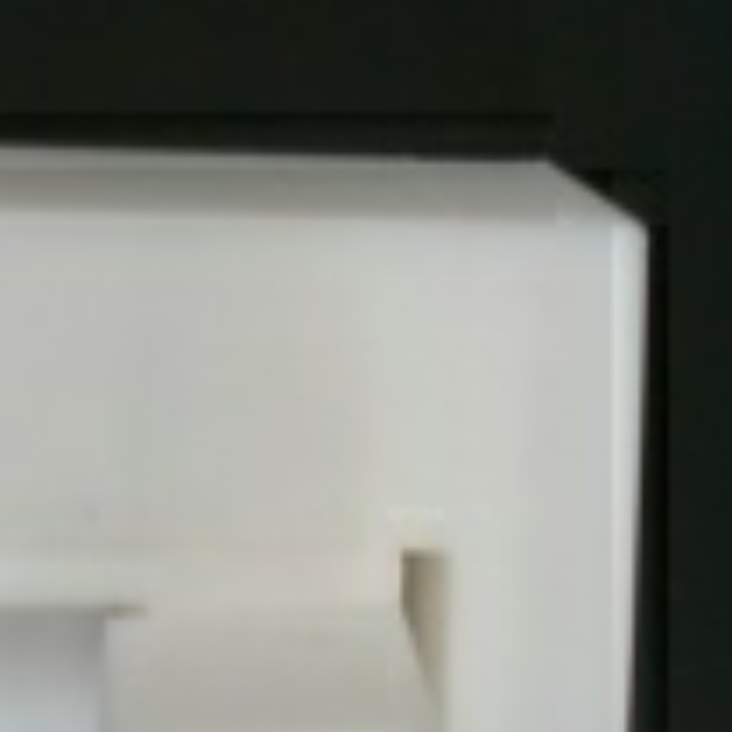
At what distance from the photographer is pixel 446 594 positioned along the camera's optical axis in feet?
0.389

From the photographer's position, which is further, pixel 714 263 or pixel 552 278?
pixel 714 263

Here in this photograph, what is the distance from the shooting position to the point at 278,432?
0.374 ft

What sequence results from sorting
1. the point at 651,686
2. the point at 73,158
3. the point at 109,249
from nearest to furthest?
the point at 109,249
the point at 73,158
the point at 651,686

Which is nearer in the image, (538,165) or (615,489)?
(615,489)

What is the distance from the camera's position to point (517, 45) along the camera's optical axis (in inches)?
5.57

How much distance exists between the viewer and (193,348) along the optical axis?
0.112 metres

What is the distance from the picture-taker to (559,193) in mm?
131

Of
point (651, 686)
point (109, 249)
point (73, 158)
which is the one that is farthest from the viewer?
point (651, 686)

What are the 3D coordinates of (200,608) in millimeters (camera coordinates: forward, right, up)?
(115, -17, -14)

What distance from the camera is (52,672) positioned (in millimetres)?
140

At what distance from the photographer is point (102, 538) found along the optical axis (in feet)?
0.371

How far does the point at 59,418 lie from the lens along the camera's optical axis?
0.111 m

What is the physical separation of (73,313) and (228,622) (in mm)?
24

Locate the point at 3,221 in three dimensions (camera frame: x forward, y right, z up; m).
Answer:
(0.108, -0.036, 0.008)

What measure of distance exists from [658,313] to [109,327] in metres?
0.074

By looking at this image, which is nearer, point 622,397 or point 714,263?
point 622,397

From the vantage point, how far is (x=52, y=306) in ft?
0.359

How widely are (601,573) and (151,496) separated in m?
0.047

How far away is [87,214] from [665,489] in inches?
3.18

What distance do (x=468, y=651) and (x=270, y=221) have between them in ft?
0.109

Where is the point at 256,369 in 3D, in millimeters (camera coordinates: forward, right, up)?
(113, -11, 0)
